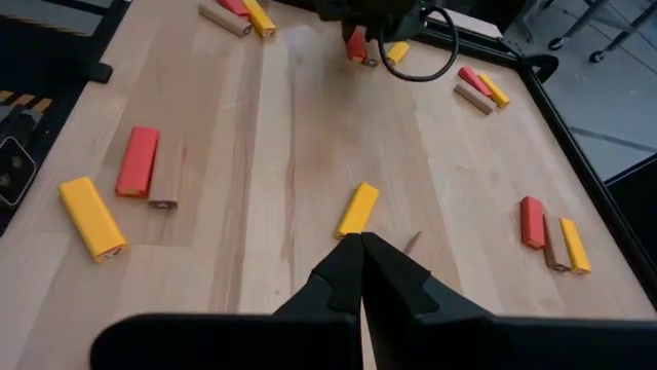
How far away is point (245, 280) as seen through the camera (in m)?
0.29

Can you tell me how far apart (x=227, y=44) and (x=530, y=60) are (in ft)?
2.01

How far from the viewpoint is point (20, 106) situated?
10.84 inches

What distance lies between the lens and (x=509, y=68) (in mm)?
703

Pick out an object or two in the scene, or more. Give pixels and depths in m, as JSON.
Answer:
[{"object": "yellow block", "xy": [357, 209], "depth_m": 0.356}]

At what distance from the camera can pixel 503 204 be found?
1.492ft

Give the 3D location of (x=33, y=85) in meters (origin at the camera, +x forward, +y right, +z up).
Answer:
(0.335, -0.303, 0.103)

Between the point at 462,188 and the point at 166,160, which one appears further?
the point at 462,188

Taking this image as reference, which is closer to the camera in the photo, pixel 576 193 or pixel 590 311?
pixel 590 311

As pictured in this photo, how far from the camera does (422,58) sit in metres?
0.61

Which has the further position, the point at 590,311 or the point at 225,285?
the point at 590,311

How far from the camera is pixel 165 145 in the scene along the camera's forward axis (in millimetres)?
331

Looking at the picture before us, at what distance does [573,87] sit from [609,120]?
392 mm

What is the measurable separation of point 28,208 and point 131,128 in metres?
0.11

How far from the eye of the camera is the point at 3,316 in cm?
22.7

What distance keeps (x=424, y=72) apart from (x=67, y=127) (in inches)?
20.41

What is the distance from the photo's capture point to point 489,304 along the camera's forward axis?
356mm

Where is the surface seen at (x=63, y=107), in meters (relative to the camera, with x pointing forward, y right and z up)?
(0.329, -0.268, 0.080)
